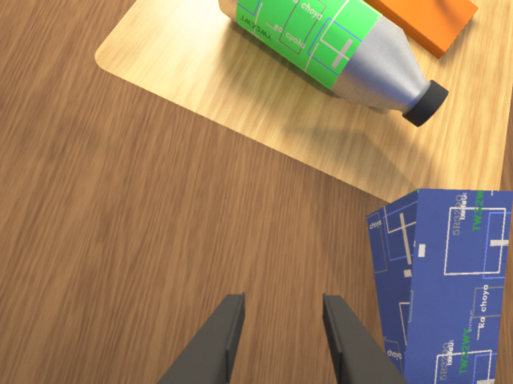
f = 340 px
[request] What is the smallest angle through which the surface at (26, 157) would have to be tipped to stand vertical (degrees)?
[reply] 90 degrees
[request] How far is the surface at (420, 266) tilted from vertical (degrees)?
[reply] 66 degrees
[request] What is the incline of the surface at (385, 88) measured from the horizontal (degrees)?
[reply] 66 degrees
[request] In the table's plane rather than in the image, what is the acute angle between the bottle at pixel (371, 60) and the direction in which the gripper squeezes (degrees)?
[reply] 33 degrees
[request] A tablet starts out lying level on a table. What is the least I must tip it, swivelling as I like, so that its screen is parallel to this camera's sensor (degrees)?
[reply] 21 degrees
